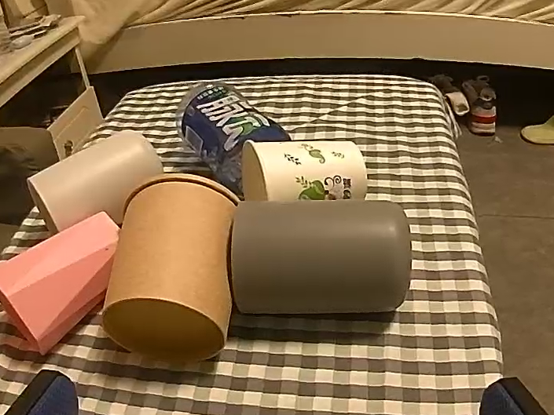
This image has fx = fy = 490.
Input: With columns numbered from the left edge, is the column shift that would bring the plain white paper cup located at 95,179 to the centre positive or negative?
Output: Positive
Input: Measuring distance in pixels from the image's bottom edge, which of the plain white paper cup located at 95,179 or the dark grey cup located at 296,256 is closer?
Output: The dark grey cup
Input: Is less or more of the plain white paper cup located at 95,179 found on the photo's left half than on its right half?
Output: More
